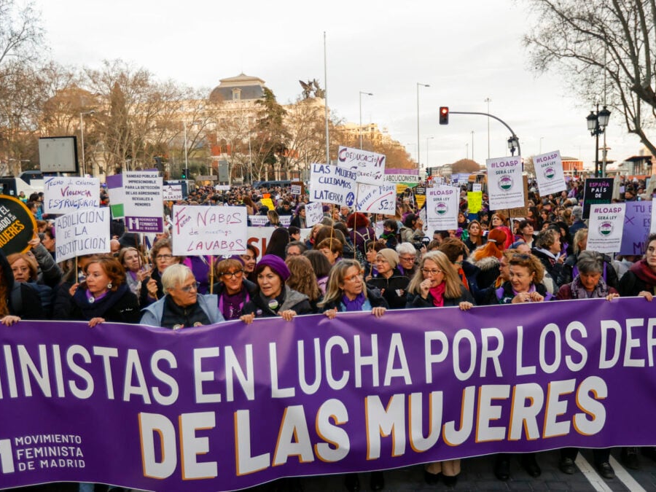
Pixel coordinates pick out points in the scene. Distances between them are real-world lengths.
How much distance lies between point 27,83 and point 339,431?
112ft

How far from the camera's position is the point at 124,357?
3.87 metres

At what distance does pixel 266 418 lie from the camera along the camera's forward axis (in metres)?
3.91

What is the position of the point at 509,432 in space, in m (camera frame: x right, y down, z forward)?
(1.24, 1.27, 4.20)

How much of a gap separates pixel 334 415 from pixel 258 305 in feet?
3.39

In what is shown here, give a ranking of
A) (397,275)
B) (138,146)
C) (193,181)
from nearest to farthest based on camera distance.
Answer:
1. (397,275)
2. (138,146)
3. (193,181)

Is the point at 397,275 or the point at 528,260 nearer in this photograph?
the point at 528,260

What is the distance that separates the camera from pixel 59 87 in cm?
5629

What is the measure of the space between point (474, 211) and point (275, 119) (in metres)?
62.5

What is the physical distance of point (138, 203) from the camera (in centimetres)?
778

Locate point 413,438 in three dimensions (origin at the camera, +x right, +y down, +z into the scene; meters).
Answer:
(0.57, 1.28, 4.10)

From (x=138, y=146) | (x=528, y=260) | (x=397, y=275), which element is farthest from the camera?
(x=138, y=146)

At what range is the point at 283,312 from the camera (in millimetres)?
3978

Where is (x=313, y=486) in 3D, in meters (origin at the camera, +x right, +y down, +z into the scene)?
(-0.10, 1.67, 4.31)

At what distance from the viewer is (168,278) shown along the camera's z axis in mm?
4125

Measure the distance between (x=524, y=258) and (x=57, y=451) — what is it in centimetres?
348

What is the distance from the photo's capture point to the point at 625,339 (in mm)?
4241

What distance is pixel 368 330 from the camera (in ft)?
13.4

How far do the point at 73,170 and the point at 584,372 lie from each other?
15.8m

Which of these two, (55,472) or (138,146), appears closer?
(55,472)

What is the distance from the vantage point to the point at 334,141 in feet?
238

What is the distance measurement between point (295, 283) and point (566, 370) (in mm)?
2090

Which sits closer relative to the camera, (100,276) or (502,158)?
(100,276)
